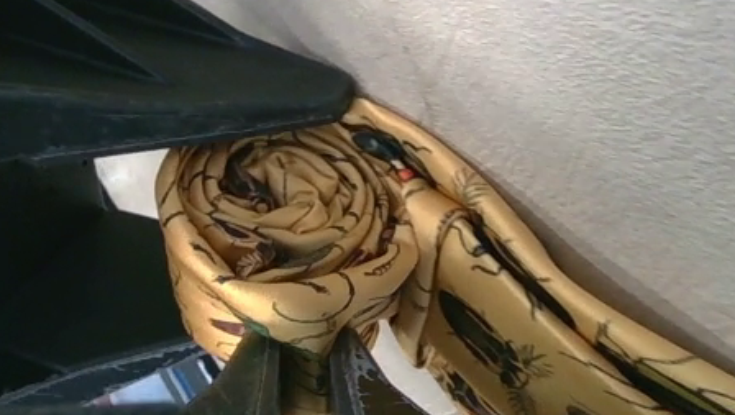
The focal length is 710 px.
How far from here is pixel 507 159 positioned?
125mm

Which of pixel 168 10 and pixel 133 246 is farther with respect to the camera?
pixel 133 246

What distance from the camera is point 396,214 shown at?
0.143 m

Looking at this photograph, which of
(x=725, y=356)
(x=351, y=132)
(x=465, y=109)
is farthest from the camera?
(x=351, y=132)

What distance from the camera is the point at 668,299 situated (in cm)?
11.0

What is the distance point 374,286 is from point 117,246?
0.315ft

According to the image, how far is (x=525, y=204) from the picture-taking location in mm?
126

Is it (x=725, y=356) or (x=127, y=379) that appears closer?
(x=725, y=356)

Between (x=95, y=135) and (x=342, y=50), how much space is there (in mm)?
54

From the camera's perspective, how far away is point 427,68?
132 mm

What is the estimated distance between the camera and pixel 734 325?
4.03 inches

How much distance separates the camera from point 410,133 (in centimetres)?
14.0

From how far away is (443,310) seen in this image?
143 mm

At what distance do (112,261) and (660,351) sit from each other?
143 mm

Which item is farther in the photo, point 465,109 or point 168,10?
point 168,10

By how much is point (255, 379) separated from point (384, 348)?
9.6cm

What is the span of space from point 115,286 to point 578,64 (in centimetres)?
13.4

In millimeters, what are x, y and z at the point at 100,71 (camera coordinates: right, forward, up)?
(-55, 142, 28)

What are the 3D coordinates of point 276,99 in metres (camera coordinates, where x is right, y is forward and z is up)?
(-0.018, 0.141, 0.022)

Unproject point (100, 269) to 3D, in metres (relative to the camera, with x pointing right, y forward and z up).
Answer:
(-0.073, 0.192, -0.017)

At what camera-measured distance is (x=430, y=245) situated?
13.7 centimetres

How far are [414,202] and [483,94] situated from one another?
2.7cm

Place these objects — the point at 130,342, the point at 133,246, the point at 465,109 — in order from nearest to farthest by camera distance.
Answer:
the point at 465,109 < the point at 130,342 < the point at 133,246
